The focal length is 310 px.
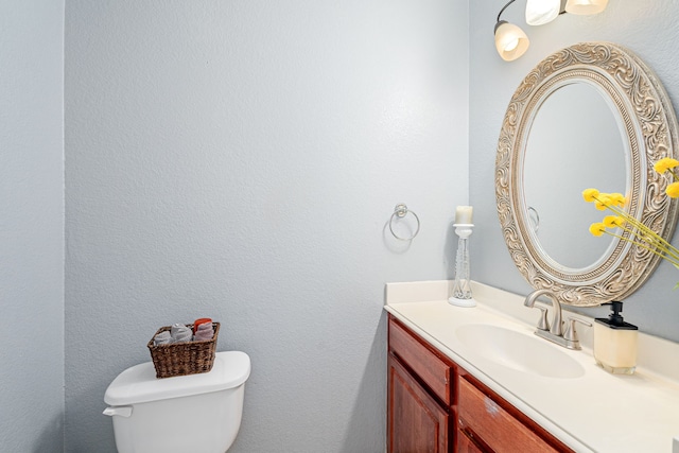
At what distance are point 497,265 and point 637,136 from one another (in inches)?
28.8

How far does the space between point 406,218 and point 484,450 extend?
3.28ft

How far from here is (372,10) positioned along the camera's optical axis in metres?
1.54

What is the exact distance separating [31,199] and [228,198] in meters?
0.64

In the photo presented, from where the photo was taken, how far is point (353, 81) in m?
1.53

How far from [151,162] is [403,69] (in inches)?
50.1

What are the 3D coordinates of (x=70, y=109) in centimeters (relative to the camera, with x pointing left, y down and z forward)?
(107, -46, 124)

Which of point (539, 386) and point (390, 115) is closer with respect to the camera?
point (539, 386)

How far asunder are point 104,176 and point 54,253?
339mm

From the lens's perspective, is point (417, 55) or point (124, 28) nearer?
point (124, 28)

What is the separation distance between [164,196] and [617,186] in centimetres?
166

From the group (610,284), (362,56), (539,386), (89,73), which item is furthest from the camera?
(362,56)

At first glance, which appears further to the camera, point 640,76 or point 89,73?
point 89,73

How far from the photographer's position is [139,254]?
130 cm

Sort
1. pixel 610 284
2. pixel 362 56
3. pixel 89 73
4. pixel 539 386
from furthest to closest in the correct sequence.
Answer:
1. pixel 362 56
2. pixel 89 73
3. pixel 610 284
4. pixel 539 386

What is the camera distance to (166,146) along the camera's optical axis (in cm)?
132

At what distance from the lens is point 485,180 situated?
61.8 inches

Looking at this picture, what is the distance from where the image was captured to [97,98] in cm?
125

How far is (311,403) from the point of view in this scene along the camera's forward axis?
58.7 inches

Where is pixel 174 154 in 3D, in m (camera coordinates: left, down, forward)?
(0.71, -0.31, 1.33)

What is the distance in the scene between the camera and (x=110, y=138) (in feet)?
4.17

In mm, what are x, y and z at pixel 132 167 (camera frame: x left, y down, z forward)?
(860, -246, 1290)

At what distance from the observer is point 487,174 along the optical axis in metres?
1.56
